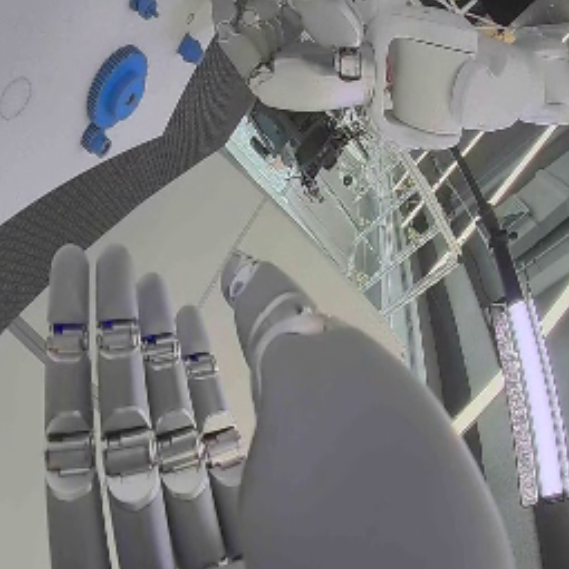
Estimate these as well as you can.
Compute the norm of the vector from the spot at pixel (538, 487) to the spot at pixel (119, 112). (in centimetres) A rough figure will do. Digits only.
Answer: 79
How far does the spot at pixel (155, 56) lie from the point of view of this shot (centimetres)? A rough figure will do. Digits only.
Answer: 26
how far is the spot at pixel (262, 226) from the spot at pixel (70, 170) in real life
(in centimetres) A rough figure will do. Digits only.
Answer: 130
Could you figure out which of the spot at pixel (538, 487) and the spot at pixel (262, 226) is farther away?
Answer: spot at pixel (262, 226)
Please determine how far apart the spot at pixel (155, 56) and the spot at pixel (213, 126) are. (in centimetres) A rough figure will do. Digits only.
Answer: 37
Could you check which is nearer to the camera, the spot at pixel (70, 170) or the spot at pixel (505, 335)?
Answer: spot at pixel (70, 170)
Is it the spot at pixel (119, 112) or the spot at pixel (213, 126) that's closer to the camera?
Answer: spot at pixel (119, 112)
